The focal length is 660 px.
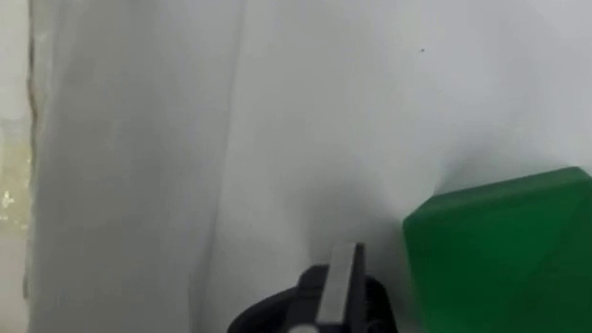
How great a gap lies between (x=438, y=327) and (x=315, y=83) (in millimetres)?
91

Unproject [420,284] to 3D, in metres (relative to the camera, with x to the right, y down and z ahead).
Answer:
(0.034, 0.032, 0.173)

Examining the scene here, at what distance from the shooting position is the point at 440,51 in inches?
8.07

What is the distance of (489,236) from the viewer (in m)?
0.165

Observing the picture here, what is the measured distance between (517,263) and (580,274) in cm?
1.6

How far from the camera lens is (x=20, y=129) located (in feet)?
0.833

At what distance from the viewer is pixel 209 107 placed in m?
0.214

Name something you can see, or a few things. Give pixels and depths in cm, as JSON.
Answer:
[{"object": "green block", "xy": [522, 288], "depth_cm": 16.3}]

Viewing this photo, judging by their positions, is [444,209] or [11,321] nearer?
[444,209]

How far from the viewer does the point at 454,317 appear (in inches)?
6.73

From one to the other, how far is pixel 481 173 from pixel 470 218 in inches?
1.59

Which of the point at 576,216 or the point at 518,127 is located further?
the point at 518,127

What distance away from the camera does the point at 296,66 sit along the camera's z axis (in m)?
0.221

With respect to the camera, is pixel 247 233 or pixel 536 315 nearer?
pixel 536 315

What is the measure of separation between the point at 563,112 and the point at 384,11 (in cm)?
6.6

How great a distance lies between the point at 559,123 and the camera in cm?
19.4

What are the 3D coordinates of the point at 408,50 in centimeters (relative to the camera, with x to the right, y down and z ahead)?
(3.6, -3.7, 20.9)

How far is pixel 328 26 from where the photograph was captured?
217 mm
